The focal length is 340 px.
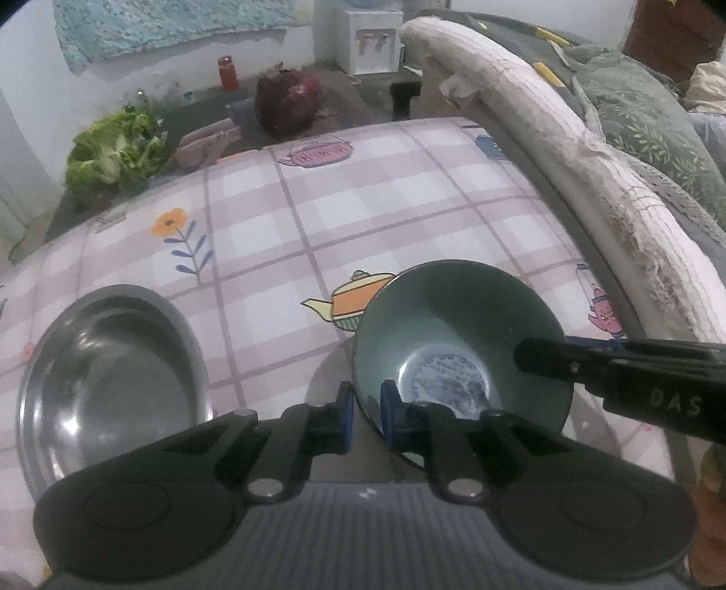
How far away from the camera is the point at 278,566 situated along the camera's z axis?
0.04 m

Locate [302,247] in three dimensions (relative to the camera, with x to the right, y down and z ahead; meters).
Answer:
(-0.048, -0.047, 0.255)

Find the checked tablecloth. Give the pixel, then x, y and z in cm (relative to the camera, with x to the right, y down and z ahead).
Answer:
[363,204], at (-0.1, -8.8, 27.9)

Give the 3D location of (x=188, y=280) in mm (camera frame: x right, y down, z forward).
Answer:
(-138, -22, 239)

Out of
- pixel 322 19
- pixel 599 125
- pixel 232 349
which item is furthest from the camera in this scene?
pixel 322 19

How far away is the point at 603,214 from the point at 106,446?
45.7 centimetres

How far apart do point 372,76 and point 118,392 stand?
5.725ft

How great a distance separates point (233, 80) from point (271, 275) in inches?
64.87

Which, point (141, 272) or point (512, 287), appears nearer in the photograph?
point (512, 287)

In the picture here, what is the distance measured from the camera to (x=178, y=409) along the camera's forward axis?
0.19m

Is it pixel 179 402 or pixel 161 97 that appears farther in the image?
pixel 161 97

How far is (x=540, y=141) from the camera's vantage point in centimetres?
30.4

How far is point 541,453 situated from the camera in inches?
2.70

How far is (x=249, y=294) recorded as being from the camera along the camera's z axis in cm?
23.4

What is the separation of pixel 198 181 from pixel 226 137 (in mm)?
181

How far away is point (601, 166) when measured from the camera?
0.25 meters

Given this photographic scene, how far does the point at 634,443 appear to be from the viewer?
17.9 cm

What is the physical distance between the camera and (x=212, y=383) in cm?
20.1
